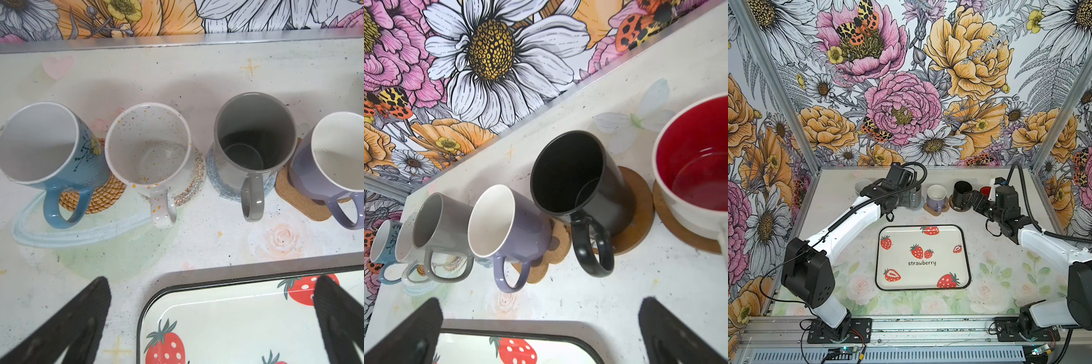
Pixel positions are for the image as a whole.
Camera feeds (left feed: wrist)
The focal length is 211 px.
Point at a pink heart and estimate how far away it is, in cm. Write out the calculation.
Pixel: (57, 66)
Edge pixels: (47, 73), (70, 55)
Apparent size = √((70 - 47)² + (73 - 55)²) = 29 px
Physical size ≈ 4.8 cm
Distance = focal length · physical size / apparent size = 211 · 4.8 / 29 = 34.9 cm
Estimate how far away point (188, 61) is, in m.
0.372
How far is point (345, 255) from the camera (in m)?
0.286
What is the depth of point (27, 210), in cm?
29.7
